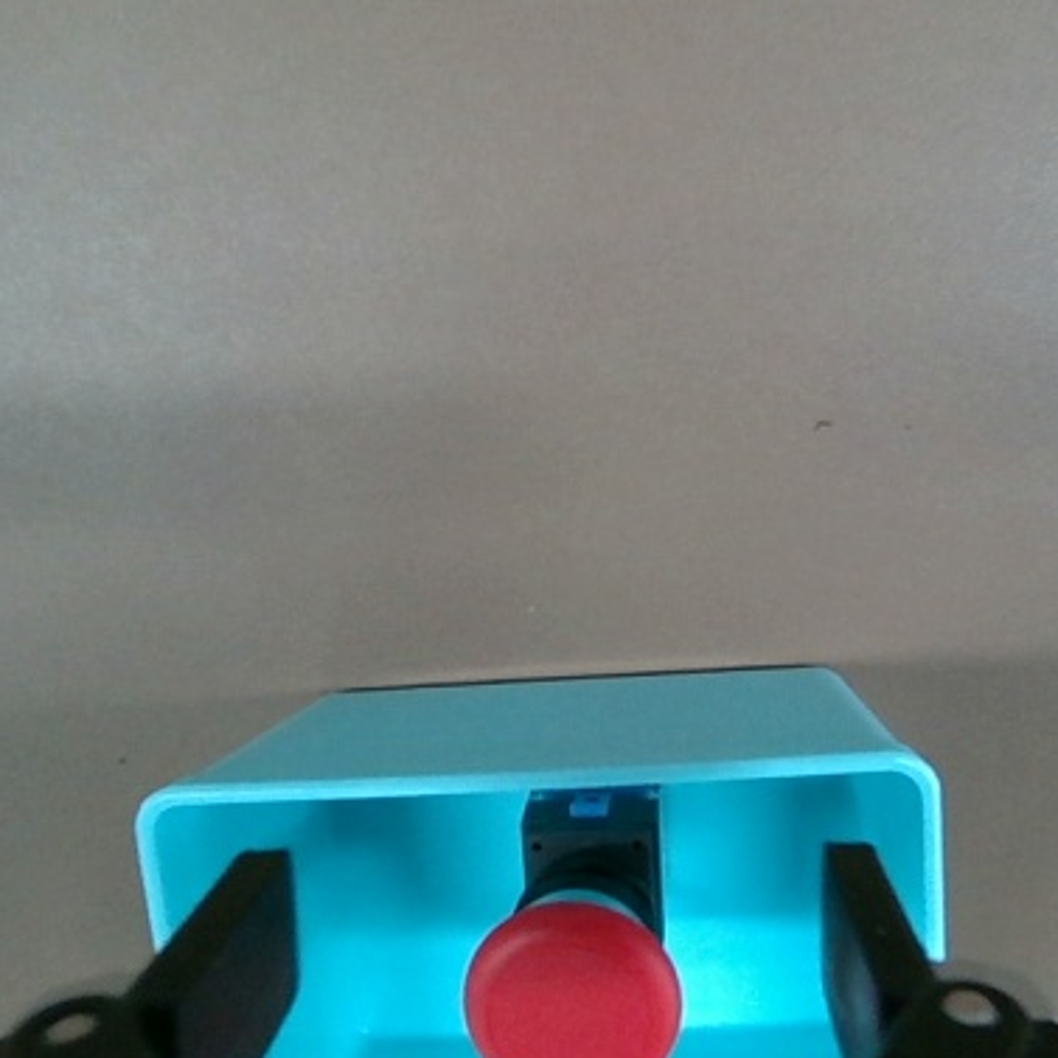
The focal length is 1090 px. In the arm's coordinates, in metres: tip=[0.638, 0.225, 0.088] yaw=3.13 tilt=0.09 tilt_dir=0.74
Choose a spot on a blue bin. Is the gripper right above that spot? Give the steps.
Blue bin: at (540, 736)
Spot straight below the gripper: (590, 769)
Offset right in the picture ≈ -0.011 m
Offset up in the picture ≈ 0.003 m
Picture right, in the arm's axes = (cos(yaw), sin(yaw)) = (cos(3.13), sin(3.13)) = (-1.000, 0.012)
Picture up, in the arm's axes = (-sin(yaw), cos(yaw)) = (-0.012, -1.000)
Move = offset right × picture right + offset up × picture up = -0.011 × (-1.000, 0.012) + 0.003 × (-0.012, -1.000) = (0.011, -0.003) m
New position = tip + move = (0.638, 0.225) + (0.011, -0.003) = (0.649, 0.222) m
Distance to move = √(0.011² + (-0.003)²) = 0.011 m
Lined up (within 0.02 m)? 0.011 < 0.02, so yes
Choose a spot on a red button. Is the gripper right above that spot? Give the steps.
Red button: at (573, 1006)
Spot straight below the gripper: (590, 769)
Offset right in the picture ≈ -0.001 m
Offset up in the picture ≈ -0.033 m
Picture right, in the arm's axes = (cos(yaw), sin(yaw)) = (cos(3.13), sin(3.13)) = (-1.000, 0.012)
Picture up, in the arm's axes = (-sin(yaw), cos(yaw)) = (-0.012, -1.000)
Move = offset right × picture right + offset up × picture up = -0.001 × (-1.000, 0.012) + (-0.033) × (-0.012, -1.000) = (0.001, 0.033) m
New position = tip + move = (0.638, 0.225) + (0.001, 0.033) = (0.639, 0.258) m
Distance to move = √(0.001² + 0.033²) = 0.033 m
Lined up (within 0.02 m)? 0.033 ≥ 0.02, so no
